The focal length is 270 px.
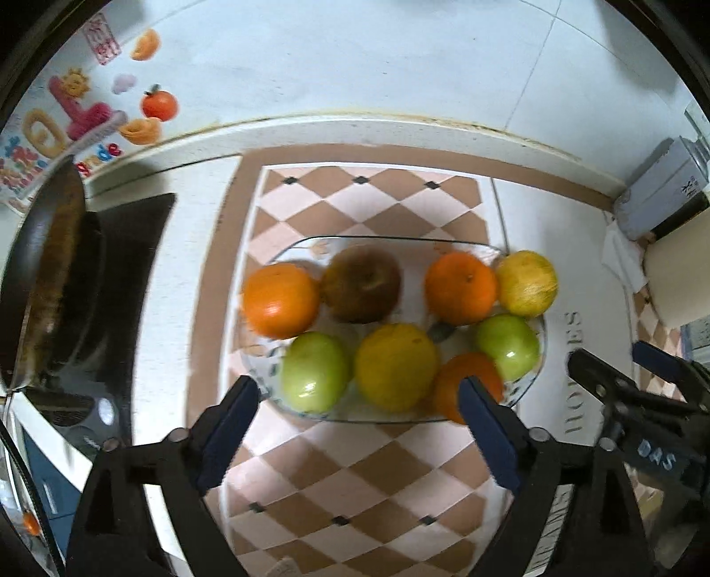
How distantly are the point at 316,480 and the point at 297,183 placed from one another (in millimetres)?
313

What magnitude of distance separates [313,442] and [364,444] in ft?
0.150

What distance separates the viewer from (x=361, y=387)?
7.29 inches

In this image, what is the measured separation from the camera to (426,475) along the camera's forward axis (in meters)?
0.206

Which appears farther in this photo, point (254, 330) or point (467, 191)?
point (467, 191)

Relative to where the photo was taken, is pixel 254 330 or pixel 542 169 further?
pixel 542 169

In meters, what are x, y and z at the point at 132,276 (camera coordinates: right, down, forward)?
(-0.288, -0.032, 0.262)

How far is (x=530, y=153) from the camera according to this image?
0.896 feet

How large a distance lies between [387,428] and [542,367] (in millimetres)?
172

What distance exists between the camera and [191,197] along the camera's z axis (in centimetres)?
29.5

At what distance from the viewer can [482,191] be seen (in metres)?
0.286

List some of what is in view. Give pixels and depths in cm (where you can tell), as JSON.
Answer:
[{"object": "yellow-green citrus", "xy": [526, 282], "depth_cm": 18.2}, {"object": "glass plate", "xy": [382, 242]}, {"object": "yellow citrus", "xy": [396, 367], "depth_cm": 17.3}, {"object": "dark red apple", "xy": [360, 284], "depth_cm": 19.0}, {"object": "dark pan", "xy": [41, 284]}]

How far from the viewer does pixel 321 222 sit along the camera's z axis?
0.276 metres

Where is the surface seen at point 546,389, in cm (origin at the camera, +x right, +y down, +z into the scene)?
(19.8, 9.2, 22.3)

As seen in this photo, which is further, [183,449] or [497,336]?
[497,336]

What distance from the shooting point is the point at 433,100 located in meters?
0.240

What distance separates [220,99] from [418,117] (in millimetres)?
242

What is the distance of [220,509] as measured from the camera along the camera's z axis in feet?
0.634
